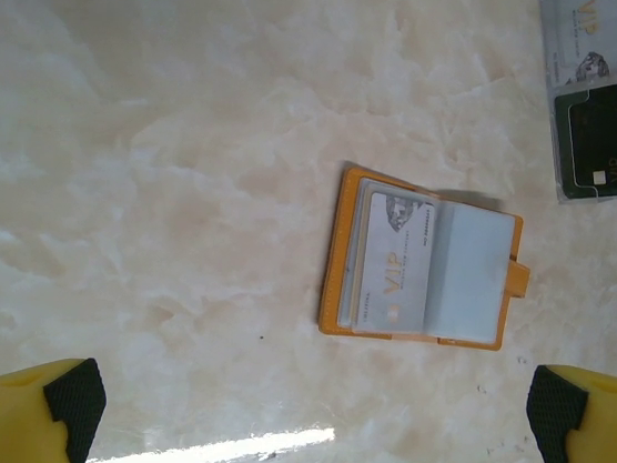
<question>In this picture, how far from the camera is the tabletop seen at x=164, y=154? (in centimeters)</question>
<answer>22</answer>
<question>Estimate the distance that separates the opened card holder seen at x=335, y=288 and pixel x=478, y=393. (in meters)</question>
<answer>0.17</answer>
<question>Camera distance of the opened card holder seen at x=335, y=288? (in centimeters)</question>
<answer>27</answer>
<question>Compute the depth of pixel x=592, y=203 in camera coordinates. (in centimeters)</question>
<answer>41</answer>
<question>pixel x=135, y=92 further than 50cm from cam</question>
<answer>No.</answer>
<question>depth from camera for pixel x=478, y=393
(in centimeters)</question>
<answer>34</answer>
